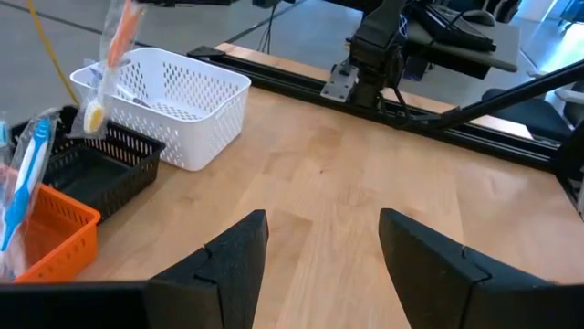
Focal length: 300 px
<question>distance left right from fingers to the orange bin at <46, 228> (metres)?</question>
<answer>Should be 0.254 meters to the left.</answer>
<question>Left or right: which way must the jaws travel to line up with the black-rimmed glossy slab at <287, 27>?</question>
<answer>I can't tell, because I don't see any black-rimmed glossy slab.</answer>
<question>Find a black bin and give the pixel.</question>
<answer><91, 160></answer>
